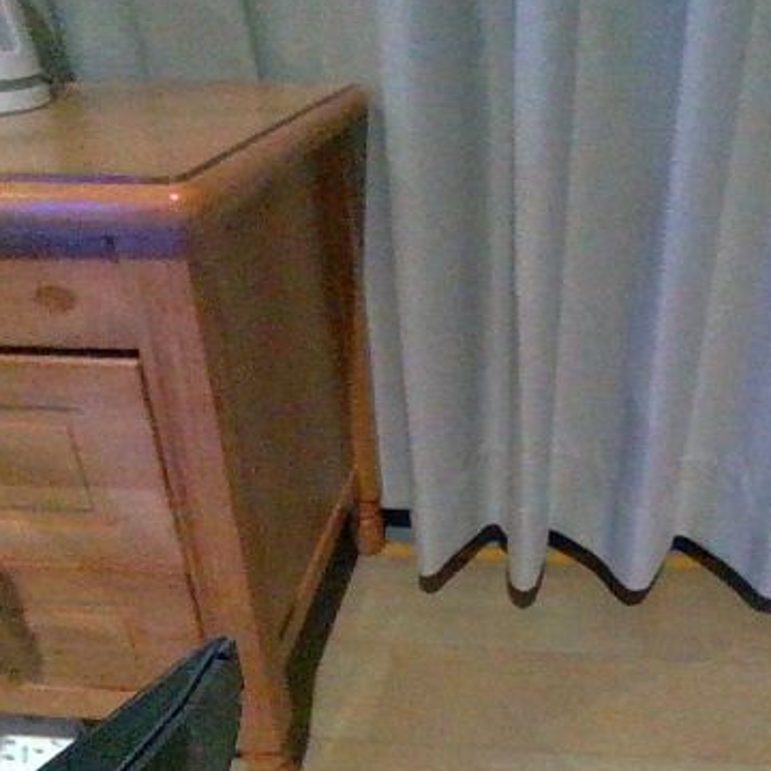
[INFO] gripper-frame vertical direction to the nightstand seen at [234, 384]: Down.
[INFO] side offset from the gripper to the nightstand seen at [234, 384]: Left 17.4 cm.
